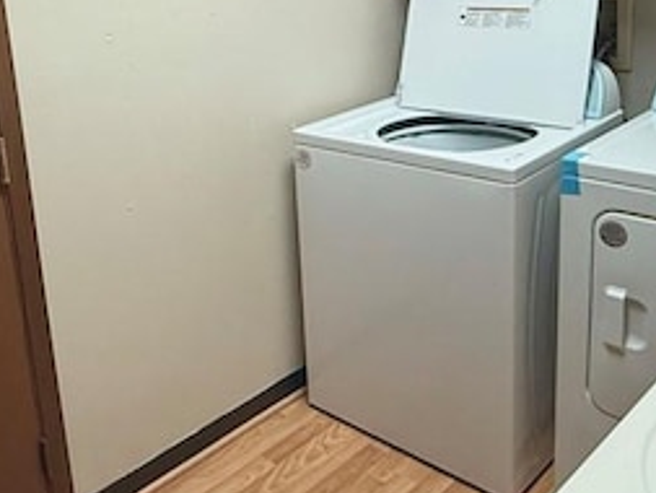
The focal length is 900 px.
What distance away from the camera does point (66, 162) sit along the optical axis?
2043 mm

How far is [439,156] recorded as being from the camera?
7.23 ft

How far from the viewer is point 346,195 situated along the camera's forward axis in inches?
96.5

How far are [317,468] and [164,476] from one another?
434 mm

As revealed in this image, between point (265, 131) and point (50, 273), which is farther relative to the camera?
point (265, 131)

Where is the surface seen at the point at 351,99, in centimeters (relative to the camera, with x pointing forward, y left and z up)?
(279, -6, 45)

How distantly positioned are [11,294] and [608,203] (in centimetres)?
132

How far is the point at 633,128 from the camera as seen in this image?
2.24 meters

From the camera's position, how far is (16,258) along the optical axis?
1960mm

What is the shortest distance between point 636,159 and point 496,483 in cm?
92

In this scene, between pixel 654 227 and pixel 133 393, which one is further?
pixel 133 393

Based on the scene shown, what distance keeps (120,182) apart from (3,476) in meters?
0.75

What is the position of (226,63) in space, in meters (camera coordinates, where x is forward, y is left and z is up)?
(2.37, 0.27, 0.48)

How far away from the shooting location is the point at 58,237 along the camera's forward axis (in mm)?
2058

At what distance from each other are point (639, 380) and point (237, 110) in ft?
3.96

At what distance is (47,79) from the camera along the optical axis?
1.96 m

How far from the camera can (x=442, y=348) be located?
94.0 inches

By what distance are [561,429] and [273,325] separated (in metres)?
0.90

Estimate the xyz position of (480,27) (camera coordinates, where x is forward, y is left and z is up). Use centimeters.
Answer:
(263, -42, 62)

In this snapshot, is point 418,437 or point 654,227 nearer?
point 654,227

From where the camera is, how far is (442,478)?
249 centimetres
